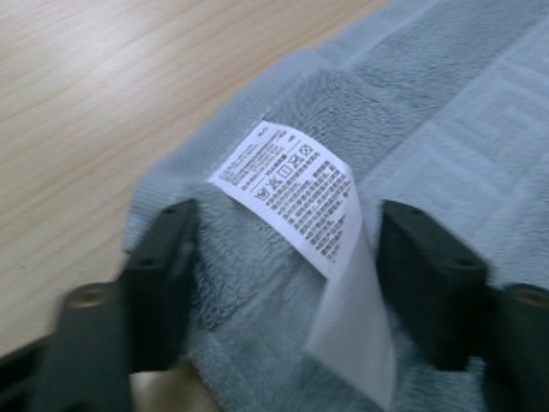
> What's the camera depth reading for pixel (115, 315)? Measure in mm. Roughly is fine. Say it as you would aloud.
sixty millimetres
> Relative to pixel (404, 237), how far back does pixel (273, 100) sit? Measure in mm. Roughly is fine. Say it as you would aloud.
forty-six millimetres
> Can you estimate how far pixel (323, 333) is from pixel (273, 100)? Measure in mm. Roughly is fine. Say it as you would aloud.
eighty-one millimetres
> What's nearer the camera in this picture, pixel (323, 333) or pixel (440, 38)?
pixel (323, 333)
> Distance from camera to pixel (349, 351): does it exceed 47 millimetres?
yes
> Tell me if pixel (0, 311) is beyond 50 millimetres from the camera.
yes
